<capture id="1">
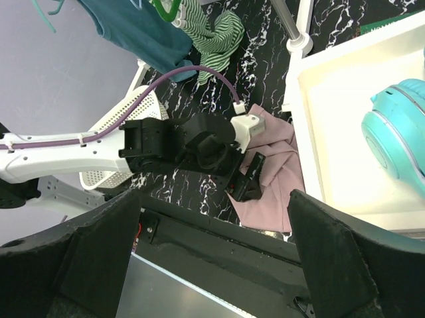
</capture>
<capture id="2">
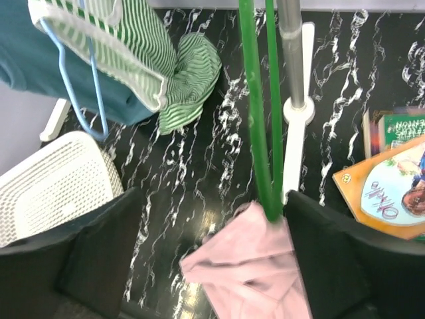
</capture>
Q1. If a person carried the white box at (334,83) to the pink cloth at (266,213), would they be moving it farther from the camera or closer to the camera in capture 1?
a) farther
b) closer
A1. a)

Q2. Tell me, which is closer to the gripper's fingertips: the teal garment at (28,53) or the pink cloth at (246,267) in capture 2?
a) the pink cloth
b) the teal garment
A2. a)

